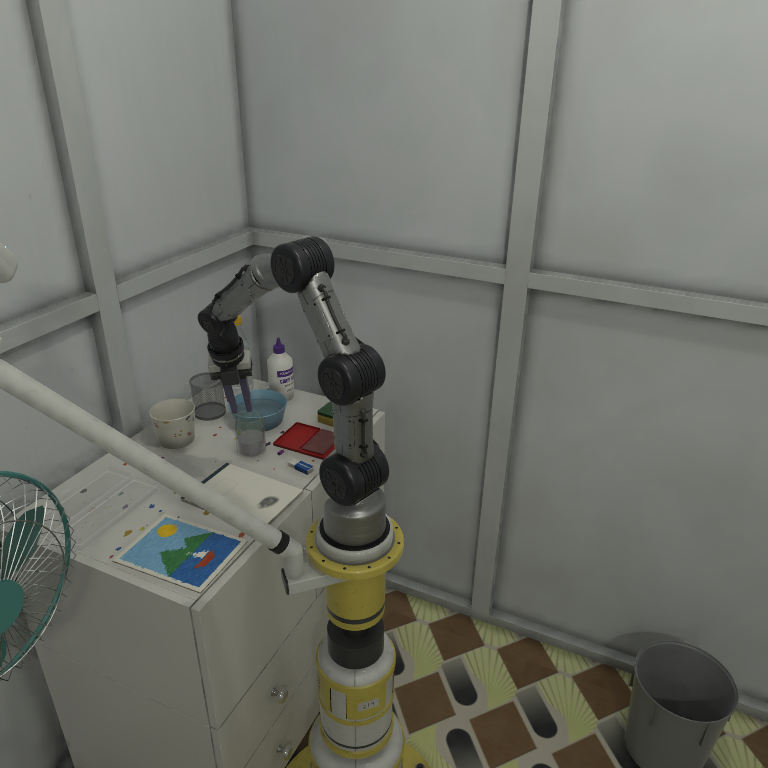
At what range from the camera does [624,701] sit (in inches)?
75.32

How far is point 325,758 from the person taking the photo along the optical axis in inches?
55.25

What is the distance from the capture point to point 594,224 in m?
1.54

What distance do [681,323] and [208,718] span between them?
1314 mm

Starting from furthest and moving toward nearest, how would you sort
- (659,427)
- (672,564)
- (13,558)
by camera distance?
(672,564), (659,427), (13,558)

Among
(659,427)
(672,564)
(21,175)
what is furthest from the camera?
(672,564)

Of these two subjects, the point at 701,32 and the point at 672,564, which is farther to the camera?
the point at 672,564

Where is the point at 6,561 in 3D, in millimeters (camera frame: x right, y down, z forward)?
(-511, 240, 908)

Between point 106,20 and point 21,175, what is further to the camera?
point 106,20

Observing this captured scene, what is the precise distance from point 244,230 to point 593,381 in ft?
3.42

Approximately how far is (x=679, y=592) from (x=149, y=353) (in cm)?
155.4

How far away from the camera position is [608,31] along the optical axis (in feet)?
4.48

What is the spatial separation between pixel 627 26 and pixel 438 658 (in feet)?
5.66

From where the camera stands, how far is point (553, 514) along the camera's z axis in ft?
6.29

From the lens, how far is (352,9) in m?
1.56

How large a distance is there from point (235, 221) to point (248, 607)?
1074mm

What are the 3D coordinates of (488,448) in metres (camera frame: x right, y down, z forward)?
(0.292, 0.180, 1.873)

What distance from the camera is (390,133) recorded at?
165.1 centimetres

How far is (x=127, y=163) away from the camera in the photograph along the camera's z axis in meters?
1.49

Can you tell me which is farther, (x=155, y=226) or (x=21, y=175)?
(x=155, y=226)

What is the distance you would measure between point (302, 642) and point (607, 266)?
113.4cm

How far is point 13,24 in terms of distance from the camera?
1.19 metres

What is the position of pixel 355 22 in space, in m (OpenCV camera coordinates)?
(-0.067, -0.847, 1.574)
